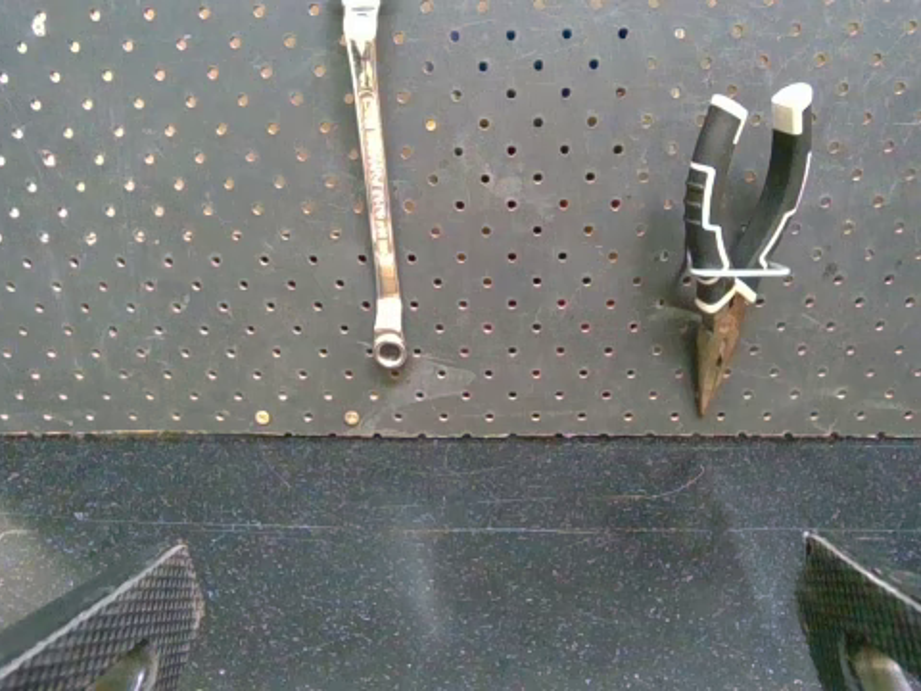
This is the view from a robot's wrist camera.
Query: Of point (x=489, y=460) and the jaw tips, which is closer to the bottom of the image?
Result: The jaw tips
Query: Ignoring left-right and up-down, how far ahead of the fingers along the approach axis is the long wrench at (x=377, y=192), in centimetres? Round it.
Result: About 24 centimetres
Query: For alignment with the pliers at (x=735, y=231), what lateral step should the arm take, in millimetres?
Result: Right by 113 millimetres
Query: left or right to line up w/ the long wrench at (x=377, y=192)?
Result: Left
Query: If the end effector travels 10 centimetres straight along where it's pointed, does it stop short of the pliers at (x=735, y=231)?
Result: Yes
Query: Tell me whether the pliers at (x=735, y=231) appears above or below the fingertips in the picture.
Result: Above
